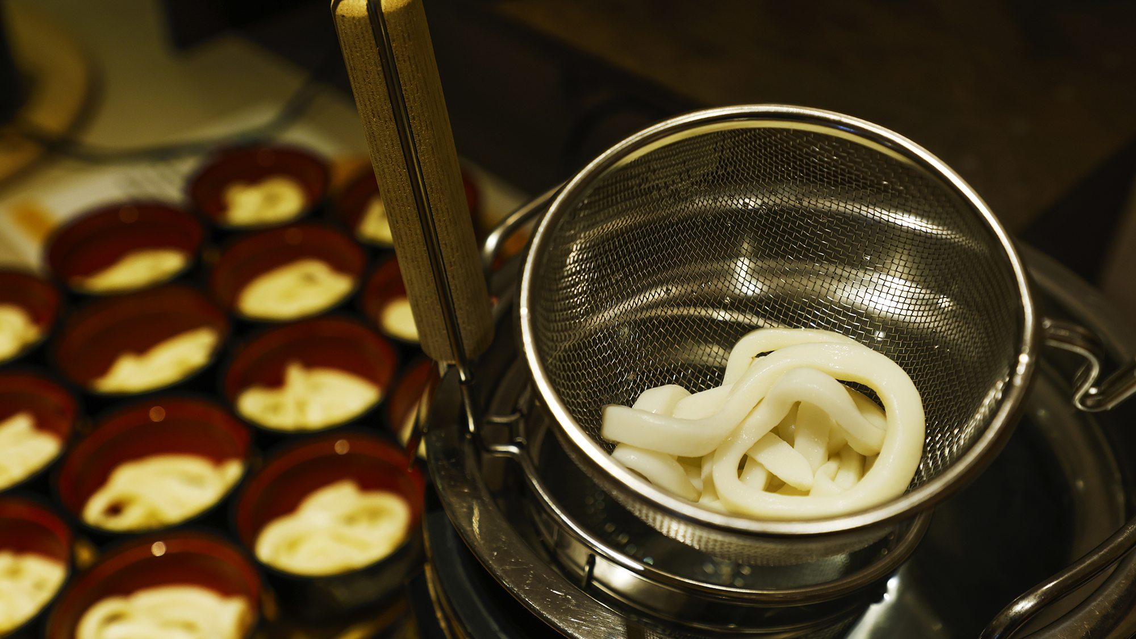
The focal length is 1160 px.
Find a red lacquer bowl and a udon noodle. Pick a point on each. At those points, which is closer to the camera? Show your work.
Red lacquer bowl: at (149, 440), depth ≈ 57.9 cm
Udon noodle: at (778, 429), depth ≈ 33.8 cm
Comparison: 33.8 < 57.9
Answer: udon noodle
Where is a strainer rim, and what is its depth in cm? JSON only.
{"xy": [750, 523], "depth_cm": 27.3}
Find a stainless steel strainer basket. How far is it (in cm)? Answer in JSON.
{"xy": [775, 265], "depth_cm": 37.6}
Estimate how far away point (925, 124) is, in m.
0.60
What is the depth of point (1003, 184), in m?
0.56
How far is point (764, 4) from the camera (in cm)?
70.1
